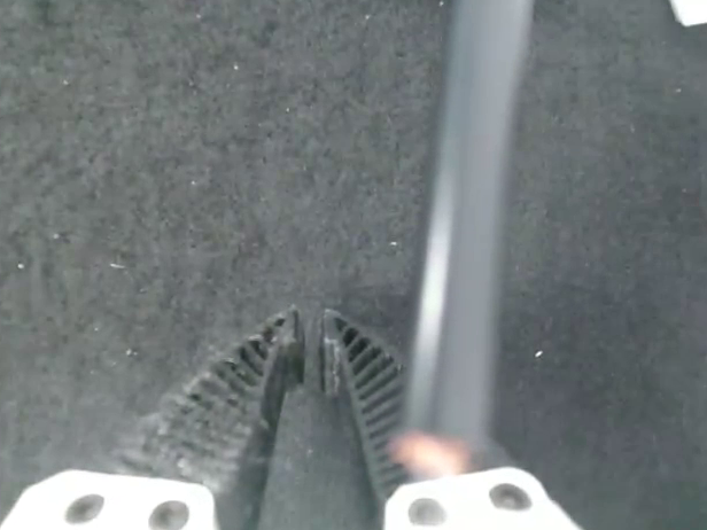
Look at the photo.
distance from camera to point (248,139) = 13.6 cm
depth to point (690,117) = 13.9 cm
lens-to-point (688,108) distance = 13.9 cm
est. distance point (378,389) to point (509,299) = 4.2 cm
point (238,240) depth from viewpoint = 13.4 cm
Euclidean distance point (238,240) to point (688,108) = 12.4 cm
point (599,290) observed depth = 13.4 cm
